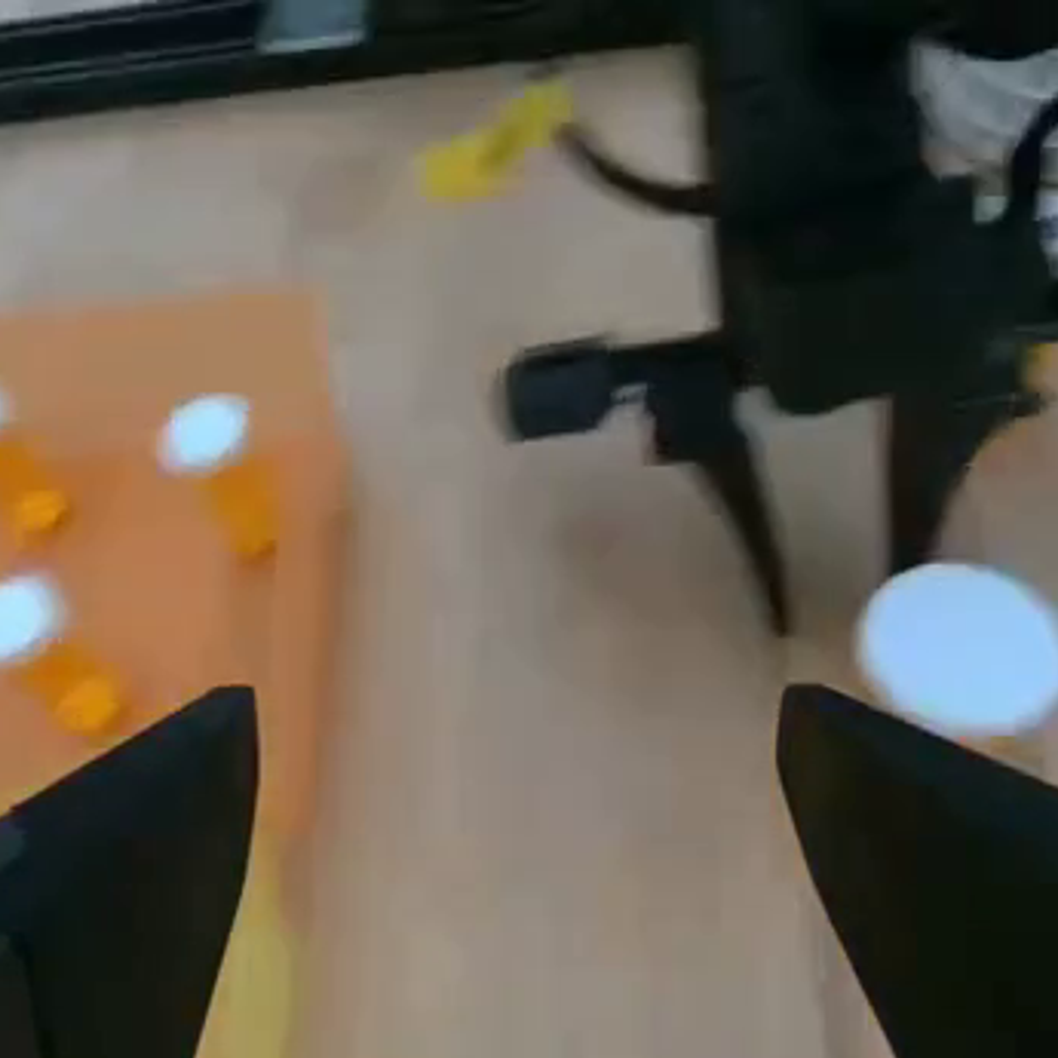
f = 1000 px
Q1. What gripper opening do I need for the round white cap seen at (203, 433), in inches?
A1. 1.1 in.

